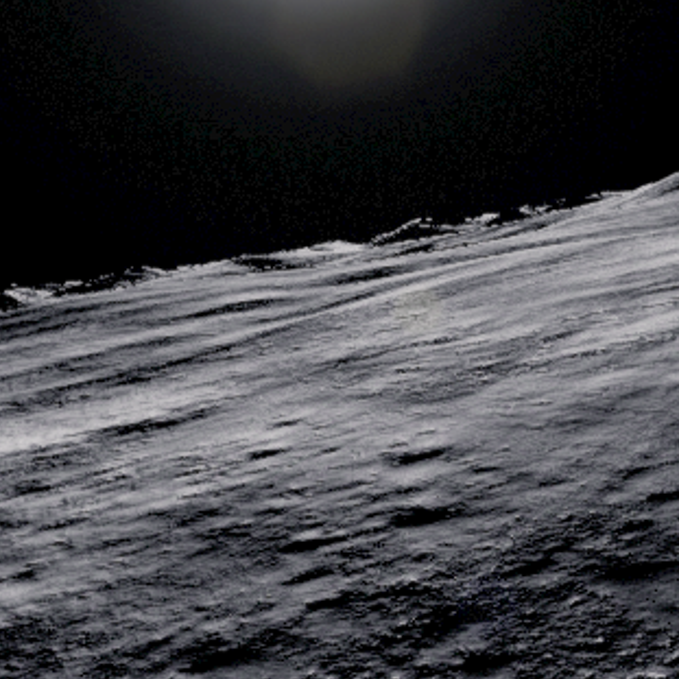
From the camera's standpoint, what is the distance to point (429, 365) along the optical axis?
24152 millimetres

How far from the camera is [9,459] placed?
1172 inches

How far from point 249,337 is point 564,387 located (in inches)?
1391

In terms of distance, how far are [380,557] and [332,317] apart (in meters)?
37.2

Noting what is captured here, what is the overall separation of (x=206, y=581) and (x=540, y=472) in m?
6.21

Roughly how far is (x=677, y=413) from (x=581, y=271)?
27532 mm

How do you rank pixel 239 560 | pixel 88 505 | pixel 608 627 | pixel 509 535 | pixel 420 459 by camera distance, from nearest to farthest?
pixel 608 627 → pixel 509 535 → pixel 239 560 → pixel 420 459 → pixel 88 505

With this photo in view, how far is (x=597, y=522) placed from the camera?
976 cm

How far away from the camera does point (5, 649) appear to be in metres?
11.8

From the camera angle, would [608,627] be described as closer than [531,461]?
Yes

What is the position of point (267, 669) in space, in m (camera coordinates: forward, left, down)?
(9.03, 0.94, 4.40)

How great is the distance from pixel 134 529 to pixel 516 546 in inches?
376

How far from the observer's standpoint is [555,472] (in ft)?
39.0

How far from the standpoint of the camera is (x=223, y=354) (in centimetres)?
4487

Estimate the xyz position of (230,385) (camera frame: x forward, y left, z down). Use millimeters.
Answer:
(34243, 4922, 2367)

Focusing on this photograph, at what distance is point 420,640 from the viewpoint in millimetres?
8504

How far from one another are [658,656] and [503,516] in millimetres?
4264

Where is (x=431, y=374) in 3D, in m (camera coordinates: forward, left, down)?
(22.61, -3.07, 1.21)

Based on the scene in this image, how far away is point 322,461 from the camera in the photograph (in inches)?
661

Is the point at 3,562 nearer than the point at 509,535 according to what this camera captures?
No

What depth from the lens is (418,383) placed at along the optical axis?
2192cm

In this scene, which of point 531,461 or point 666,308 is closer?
point 531,461

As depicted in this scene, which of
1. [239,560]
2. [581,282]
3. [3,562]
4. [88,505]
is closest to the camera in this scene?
[239,560]
